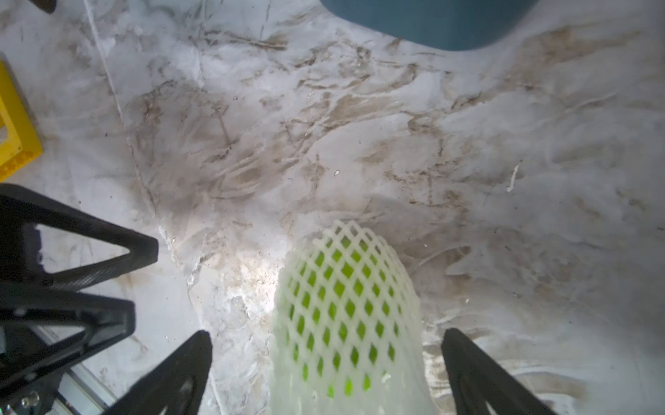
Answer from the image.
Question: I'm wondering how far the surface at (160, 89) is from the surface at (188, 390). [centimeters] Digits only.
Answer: 22.6

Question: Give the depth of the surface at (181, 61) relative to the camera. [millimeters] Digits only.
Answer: 203

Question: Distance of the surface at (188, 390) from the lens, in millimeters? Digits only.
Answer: 81

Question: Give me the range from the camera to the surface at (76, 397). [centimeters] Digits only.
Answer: 23.3

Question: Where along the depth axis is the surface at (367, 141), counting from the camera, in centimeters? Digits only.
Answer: 16.7

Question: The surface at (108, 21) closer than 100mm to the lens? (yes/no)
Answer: No.

